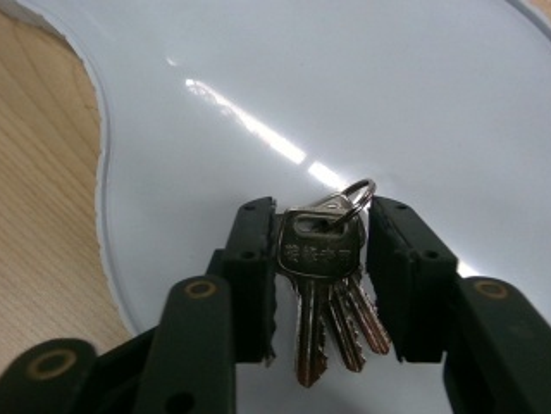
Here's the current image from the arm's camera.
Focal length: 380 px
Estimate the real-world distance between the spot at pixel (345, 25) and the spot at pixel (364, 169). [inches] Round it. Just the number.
2
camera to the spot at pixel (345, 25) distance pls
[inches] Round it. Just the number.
5
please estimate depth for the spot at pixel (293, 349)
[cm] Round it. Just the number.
10
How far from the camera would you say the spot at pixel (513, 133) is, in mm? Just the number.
120
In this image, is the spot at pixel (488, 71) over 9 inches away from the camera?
no
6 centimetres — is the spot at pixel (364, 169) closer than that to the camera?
no
